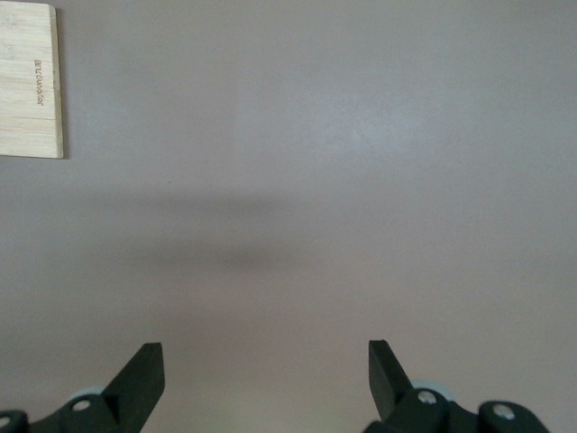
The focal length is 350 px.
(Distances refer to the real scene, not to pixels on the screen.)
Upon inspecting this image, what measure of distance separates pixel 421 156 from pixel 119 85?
515 mm

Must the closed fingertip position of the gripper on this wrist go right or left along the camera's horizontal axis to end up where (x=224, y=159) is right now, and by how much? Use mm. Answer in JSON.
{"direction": "left", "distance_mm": 102}

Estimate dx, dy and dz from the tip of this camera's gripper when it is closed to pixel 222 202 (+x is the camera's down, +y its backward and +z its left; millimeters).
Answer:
(-86, -439, 107)

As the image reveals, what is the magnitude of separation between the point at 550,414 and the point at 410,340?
0.30 m

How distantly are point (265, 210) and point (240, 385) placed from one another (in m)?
0.34

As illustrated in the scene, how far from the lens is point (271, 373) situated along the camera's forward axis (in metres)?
0.66

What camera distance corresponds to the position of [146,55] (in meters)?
0.56

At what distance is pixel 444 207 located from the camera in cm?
59.1

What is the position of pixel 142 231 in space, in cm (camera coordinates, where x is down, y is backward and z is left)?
(2.4, -61.6, 26.2)

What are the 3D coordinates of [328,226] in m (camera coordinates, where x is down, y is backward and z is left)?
(0.015, -0.604, -0.065)

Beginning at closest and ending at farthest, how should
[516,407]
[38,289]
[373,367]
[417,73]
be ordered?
[516,407]
[373,367]
[417,73]
[38,289]

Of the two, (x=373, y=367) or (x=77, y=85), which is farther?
(x=77, y=85)

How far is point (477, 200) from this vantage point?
58.7 centimetres

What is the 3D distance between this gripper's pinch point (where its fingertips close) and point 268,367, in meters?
0.54

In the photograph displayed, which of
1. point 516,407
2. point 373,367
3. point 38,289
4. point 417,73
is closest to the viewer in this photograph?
point 516,407

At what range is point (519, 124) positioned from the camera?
0.56 meters

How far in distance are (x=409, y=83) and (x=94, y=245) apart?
61.0 centimetres

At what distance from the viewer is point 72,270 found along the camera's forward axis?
633 mm

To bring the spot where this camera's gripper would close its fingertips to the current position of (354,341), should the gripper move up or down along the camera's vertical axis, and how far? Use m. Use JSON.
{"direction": "down", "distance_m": 0.167}

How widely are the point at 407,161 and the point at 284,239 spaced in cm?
24.6

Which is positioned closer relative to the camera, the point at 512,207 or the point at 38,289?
the point at 512,207

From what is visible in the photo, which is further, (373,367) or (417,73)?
(417,73)

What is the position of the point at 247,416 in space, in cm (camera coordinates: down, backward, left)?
(38.5, -67.3, 8.4)

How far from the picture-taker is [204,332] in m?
0.65

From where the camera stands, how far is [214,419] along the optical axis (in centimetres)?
67.7

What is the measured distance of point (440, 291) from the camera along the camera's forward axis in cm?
61.7

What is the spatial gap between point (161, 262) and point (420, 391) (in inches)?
23.01
